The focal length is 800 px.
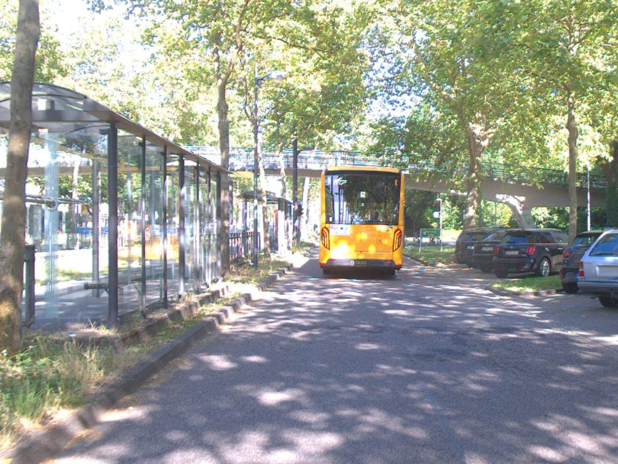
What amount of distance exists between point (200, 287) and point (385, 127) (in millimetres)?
26991

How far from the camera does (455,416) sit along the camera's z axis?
21.8 feet

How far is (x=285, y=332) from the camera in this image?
469 inches

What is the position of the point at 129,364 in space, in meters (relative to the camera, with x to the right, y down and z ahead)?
(-1.72, 1.22, 7.87)

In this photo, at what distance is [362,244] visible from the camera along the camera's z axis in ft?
76.8

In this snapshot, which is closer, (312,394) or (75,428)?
(75,428)

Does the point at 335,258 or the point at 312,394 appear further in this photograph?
the point at 335,258

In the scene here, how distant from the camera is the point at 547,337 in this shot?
37.8 ft

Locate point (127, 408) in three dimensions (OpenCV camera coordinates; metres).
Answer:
(-1.51, 1.40, 6.84)

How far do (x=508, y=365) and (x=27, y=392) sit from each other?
537 cm

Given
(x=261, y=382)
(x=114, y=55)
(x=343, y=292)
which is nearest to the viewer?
(x=261, y=382)

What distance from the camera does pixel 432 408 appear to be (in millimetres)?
6970

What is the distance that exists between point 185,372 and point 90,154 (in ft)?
19.6

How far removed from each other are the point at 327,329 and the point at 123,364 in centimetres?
485

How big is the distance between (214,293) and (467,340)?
19.7 ft

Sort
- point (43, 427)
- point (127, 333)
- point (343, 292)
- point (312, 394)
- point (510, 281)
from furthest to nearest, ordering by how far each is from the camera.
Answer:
1. point (510, 281)
2. point (343, 292)
3. point (127, 333)
4. point (312, 394)
5. point (43, 427)

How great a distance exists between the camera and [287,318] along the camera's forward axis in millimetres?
13767

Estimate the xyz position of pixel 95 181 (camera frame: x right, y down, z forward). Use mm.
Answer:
(-3531, -802, 13636)

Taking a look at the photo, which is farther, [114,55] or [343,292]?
[114,55]

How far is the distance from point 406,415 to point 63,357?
332cm

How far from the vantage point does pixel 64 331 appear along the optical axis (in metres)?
9.56

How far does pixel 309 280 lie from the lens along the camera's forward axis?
23.6 m

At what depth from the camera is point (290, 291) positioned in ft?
64.5
